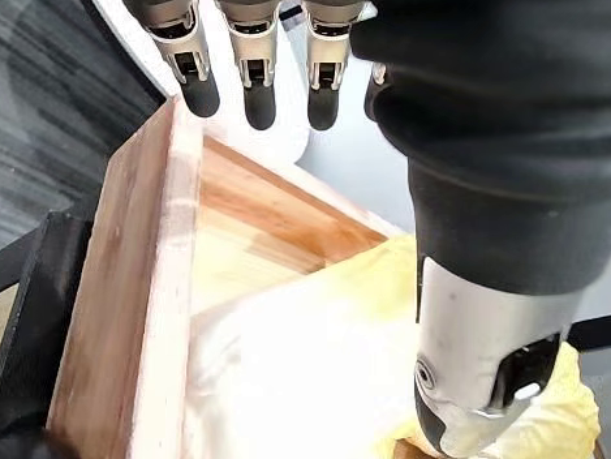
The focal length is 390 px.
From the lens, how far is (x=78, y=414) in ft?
0.42

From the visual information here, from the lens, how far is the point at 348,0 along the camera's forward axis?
0.09 meters

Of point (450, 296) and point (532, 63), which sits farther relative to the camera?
point (450, 296)

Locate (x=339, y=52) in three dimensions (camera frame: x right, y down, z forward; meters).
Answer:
(0.013, -0.068, 0.150)

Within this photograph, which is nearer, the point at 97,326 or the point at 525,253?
the point at 525,253

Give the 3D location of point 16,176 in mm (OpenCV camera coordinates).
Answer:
(-540, -99, 730)

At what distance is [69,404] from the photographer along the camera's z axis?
135 mm

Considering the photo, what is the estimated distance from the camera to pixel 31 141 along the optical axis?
2.530 feet

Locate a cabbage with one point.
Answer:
[291, 380]

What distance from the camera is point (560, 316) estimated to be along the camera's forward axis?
76mm

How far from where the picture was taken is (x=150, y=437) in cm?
10.7

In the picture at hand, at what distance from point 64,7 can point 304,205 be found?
3.370 ft

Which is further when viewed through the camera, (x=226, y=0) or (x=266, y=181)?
(x=266, y=181)

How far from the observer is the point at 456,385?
9.3 centimetres

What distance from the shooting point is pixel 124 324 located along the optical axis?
0.13m

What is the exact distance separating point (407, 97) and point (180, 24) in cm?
9.3

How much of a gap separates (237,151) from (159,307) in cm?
10.1

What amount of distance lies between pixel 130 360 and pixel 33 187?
2.615ft
